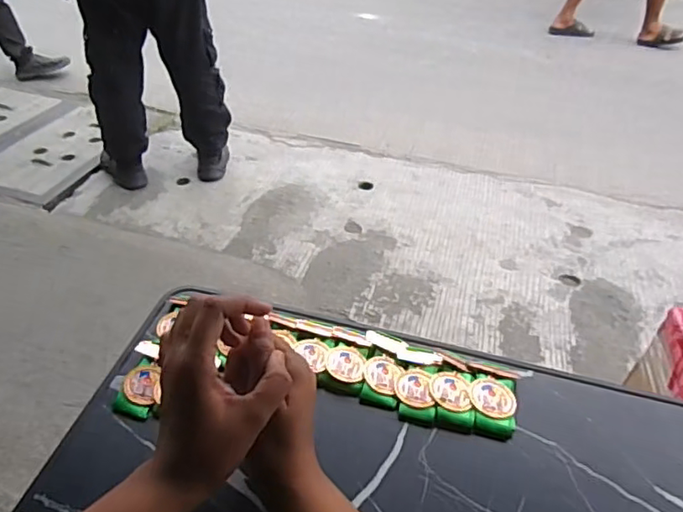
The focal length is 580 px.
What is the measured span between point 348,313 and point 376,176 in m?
0.753

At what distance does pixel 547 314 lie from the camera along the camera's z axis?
172.7 centimetres

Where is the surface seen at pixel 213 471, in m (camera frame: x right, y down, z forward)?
(-0.084, 0.139, 0.378)

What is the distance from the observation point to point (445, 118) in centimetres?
263.5

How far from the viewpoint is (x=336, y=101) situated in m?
2.693

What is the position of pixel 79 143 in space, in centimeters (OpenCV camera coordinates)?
(-107.2, -46.1, 223.6)

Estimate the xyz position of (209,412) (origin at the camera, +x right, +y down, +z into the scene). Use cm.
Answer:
(-8.8, 10.2, 37.9)

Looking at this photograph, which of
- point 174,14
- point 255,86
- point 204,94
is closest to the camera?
point 174,14

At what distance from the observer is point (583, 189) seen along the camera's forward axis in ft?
7.594

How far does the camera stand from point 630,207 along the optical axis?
2.226m

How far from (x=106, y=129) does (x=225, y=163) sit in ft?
1.473

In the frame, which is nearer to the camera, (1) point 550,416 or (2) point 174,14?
(1) point 550,416

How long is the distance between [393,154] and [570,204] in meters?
0.683

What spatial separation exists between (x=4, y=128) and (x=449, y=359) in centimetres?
244.0

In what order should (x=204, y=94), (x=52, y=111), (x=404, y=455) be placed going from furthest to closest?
(x=52, y=111), (x=204, y=94), (x=404, y=455)

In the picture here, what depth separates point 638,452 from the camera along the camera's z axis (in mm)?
499

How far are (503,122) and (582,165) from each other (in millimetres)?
404

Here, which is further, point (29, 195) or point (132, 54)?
point (29, 195)

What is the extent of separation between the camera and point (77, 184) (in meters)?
2.071

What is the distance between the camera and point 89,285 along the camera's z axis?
1524 mm

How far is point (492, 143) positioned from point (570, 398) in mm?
2122

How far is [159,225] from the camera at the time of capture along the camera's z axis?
1.890 meters

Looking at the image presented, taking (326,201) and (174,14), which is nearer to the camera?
(174,14)
